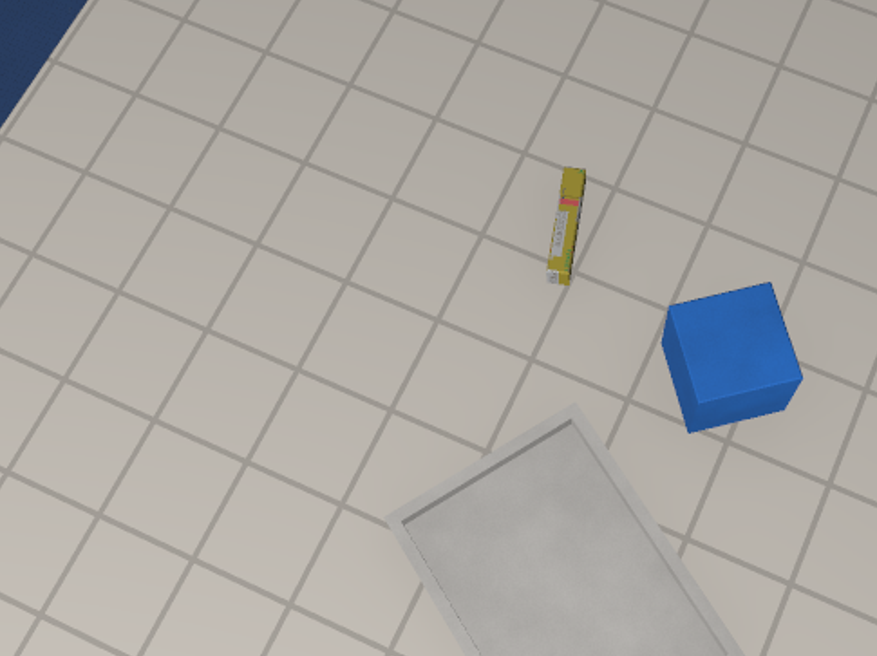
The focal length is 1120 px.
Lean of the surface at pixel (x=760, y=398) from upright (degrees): 0
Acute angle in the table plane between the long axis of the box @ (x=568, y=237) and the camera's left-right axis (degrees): 79
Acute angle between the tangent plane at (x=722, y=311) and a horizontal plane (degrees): 0
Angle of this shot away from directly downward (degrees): 23
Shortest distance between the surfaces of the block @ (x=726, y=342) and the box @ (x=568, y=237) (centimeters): 5.2
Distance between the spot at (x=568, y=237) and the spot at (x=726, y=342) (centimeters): 9.9
